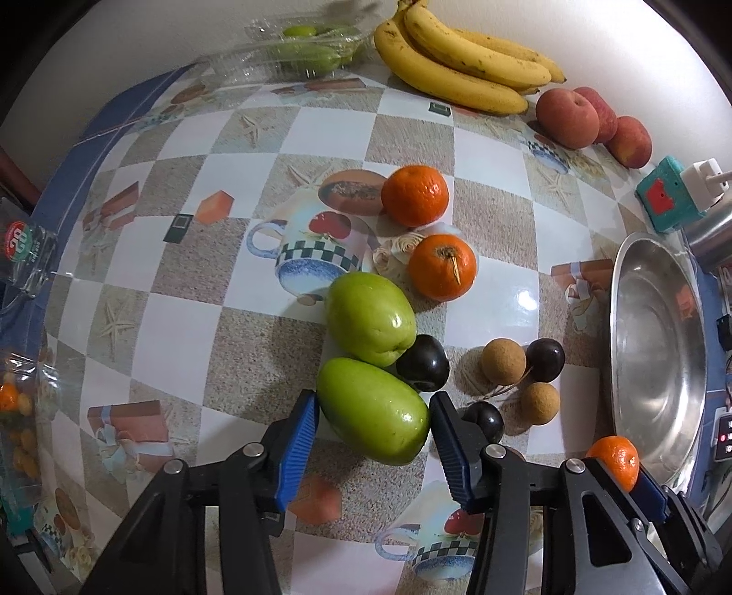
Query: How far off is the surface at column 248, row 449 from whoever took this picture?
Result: 77 millimetres or so.
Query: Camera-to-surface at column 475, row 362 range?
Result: Roughly 156 millimetres from the viewpoint.
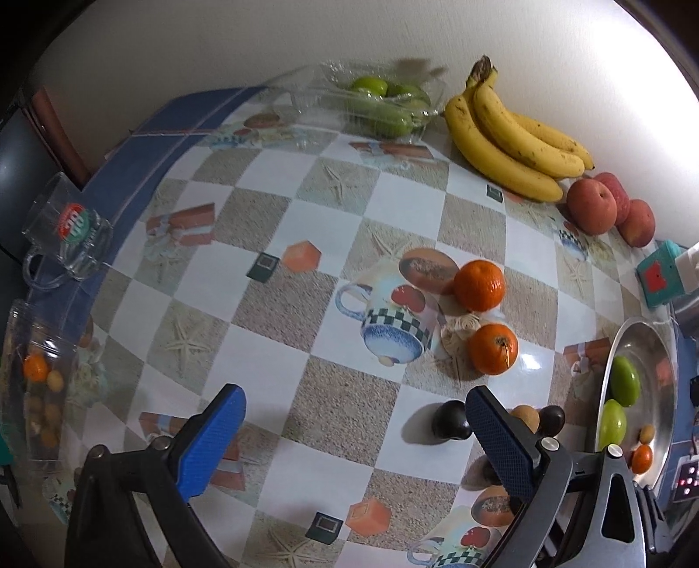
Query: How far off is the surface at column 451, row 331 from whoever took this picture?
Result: 194 millimetres or so.
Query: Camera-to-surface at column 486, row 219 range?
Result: Roughly 230 millimetres from the viewpoint.
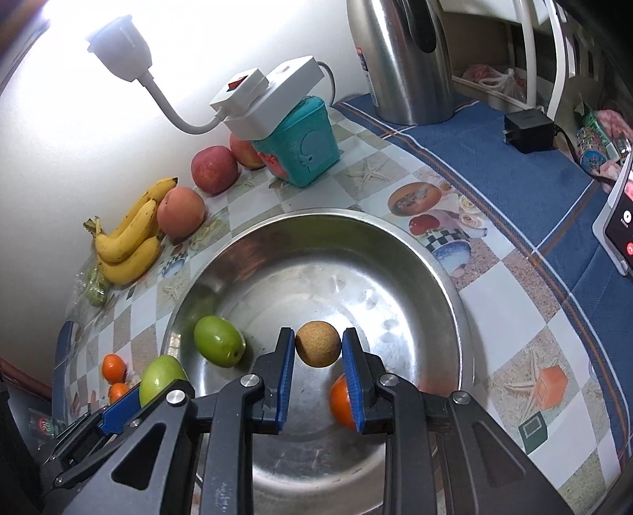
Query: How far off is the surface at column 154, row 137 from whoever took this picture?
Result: 304 millimetres or so.
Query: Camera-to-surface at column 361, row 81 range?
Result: Roughly 353 millimetres from the viewpoint.
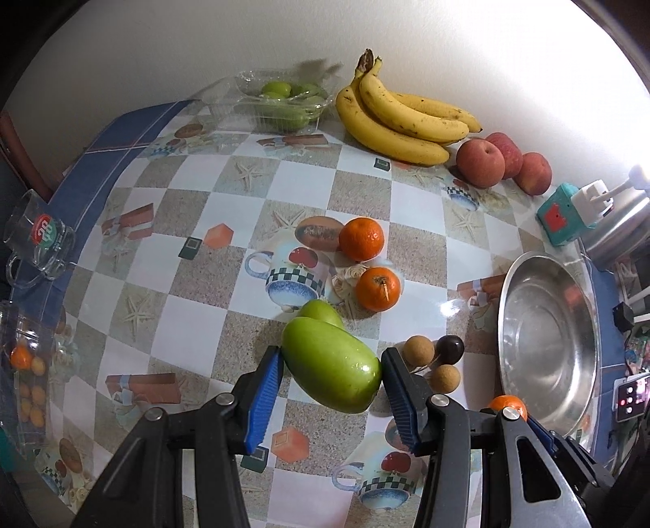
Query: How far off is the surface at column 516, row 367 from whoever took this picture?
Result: 207 millimetres or so.
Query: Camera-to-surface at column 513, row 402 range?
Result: Roughly 131 millimetres from the viewpoint.
